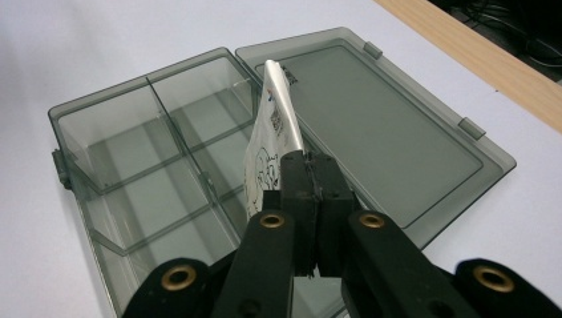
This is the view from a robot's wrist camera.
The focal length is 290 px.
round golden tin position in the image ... not in frame
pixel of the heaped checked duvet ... not found
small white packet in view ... yes
